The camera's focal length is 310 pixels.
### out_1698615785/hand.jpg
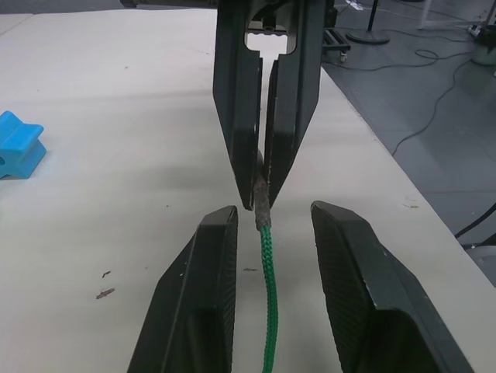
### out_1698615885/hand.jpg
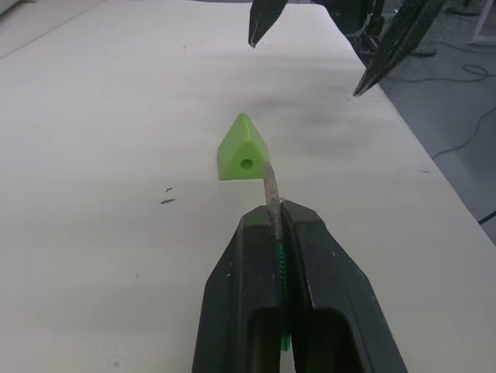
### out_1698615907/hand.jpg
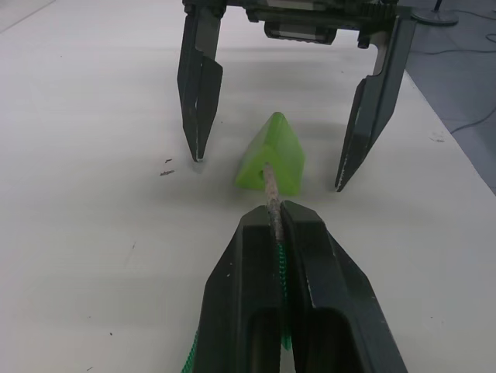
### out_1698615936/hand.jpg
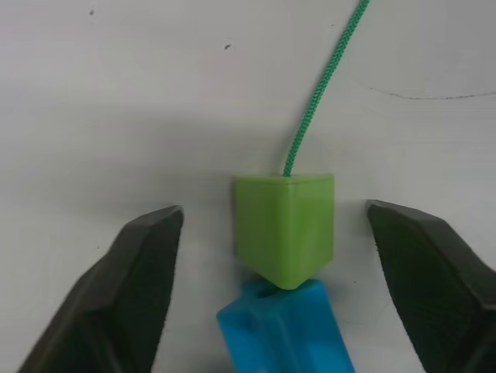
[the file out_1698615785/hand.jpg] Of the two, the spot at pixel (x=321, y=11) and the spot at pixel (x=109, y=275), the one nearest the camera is the spot at pixel (x=321, y=11).
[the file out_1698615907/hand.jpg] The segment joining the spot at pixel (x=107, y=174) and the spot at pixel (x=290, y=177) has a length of ten centimetres.
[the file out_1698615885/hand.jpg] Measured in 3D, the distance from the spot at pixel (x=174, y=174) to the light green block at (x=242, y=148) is five centimetres.
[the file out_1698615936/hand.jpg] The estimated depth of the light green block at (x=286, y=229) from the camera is eight centimetres.
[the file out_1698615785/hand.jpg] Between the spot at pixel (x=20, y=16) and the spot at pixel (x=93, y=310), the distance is fifty-eight centimetres.
